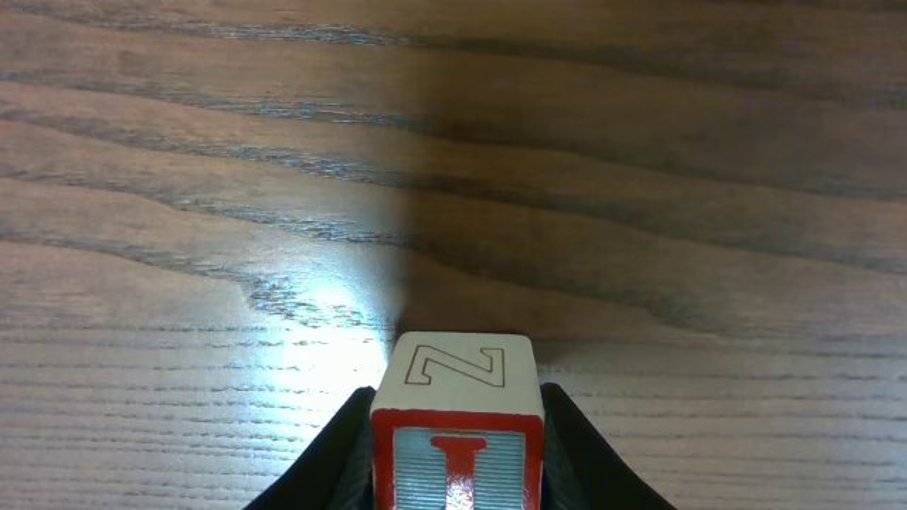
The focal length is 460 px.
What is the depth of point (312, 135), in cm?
9.5
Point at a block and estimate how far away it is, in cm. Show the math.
Pixel: (458, 411)
Endpoints: (372, 421), (543, 421)
Apparent size = 543 - 372 = 171 px
Physical size: about 2.8 cm
Depth = focal length * physical size / apparent size = 460 * 2.8 / 171 = 7.5 cm
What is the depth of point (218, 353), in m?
0.110
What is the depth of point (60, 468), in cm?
12.1
